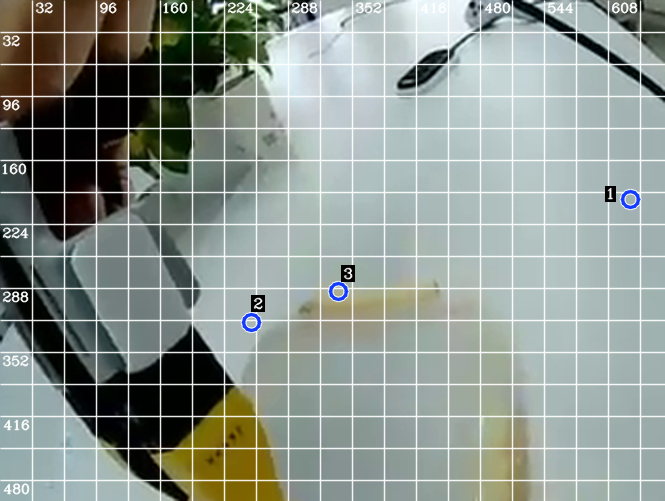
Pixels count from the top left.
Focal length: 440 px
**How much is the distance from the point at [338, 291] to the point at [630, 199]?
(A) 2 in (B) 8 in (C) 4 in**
(B)

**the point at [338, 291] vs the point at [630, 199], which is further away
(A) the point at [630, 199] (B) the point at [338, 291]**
(B)

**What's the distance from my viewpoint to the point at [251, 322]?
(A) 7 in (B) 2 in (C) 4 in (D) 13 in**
(D)

